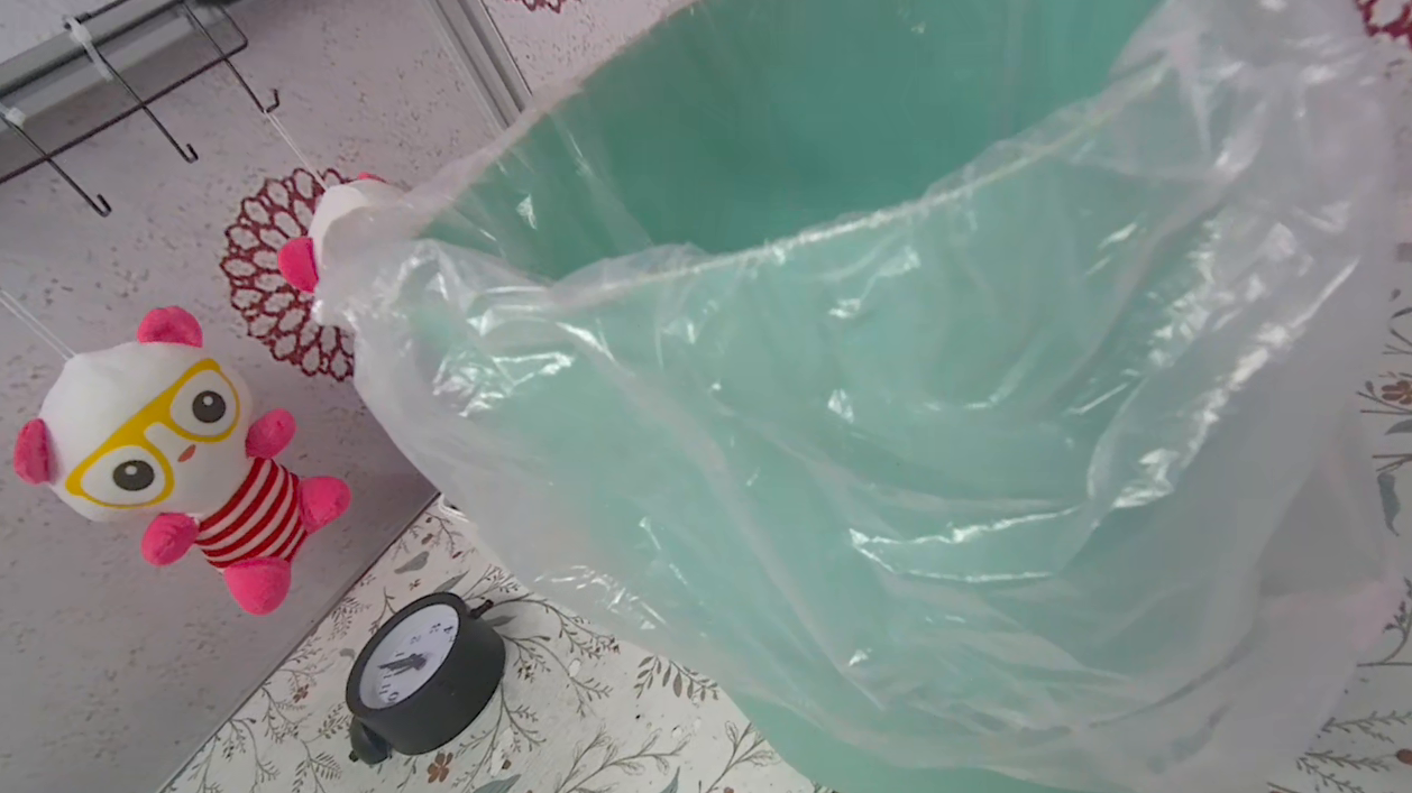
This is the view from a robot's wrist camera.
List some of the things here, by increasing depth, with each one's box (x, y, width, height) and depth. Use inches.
- black round clock: [346, 592, 159, 171]; 17.9 in
- panda plush toy: [13, 307, 337, 308]; 19.5 in

